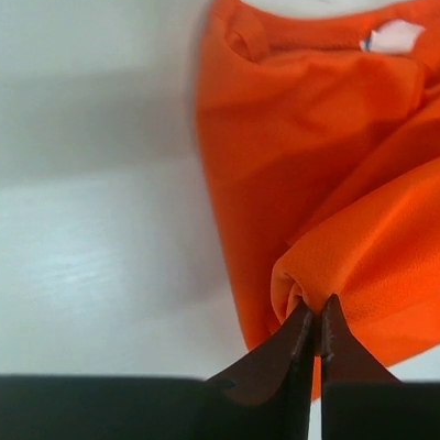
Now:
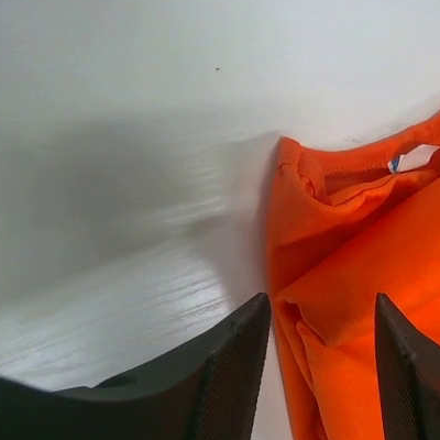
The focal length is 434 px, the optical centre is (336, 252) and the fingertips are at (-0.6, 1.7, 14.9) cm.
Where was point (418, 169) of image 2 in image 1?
[398, 56]
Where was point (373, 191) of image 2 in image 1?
[322, 60]
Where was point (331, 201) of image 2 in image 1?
[261, 62]
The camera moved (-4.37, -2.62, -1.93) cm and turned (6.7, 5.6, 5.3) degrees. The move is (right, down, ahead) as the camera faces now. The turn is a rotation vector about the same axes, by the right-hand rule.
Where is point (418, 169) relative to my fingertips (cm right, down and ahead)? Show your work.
In image 1: (398, 56)
Lens distortion: small
Corrected for the turn = (398, 56) rotated by (-6.7, -5.6, -5.3) degrees = (338, 113)
Disparity in x = 338 - 418 = -80 px
Pixels from centre = 338 - 336 = 2 px
Depth = (focal length * move right - pixels from centre * move ahead) / disparity = (434 * (-4.37) - 2 * (-1.93)) / (-80) = (-1896.58 - (-3.86)) / (-80) = -1892.72 / (-80) = 23.7 cm
Right of the camera = (x - centre x) * depth / focal length = (418 - 336) * 23.7 / 434 = 4.5 cm
Down from the camera = (y - centre y) * depth / focal length = (169 - 252) * 23.7 / 434 = -4.5 cm
From the fingertips = (right, down, depth) - fingertips = (4.5, -4.5, 23.7) - (-0.6, 1.7, 14.9) = (5.1, -6.2, 8.8) cm
If I closed now, would that point be between the fingertips? no
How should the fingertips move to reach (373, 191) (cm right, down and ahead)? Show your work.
In image 1: (322, 60)
Lens distortion: small
Corrected for the turn = (322, 60) rotated by (-6.7, -5.6, -5.3) degrees = (266, 120)
Disparity in x = 266 - 373 = -107 px
Pixels from centre = 266 - 336 = -70 px
Depth = (focal length * move right - pixels from centre * move ahead) / disparity = (434 * (-4.37) - (-70) * (-1.93)) / (-107) = (-1896.58 - 135.1) / (-107) = -2031.68 / (-107) = 19.0 cm
Right of the camera = (x - centre x) * depth / focal length = (373 - 336) * 19.0 / 434 = 1.6 cm
Down from the camera = (y - centre y) * depth / focal length = (191 - 252) * 19.0 / 434 = -2.7 cm
From the fingertips = (right, down, depth) - fingertips = (1.6, -2.7, 19.0) - (-0.6, 1.7, 14.9) = (2.2, -4.4, 4.1) cm
If I closed now, would that point be between the fingertips? no
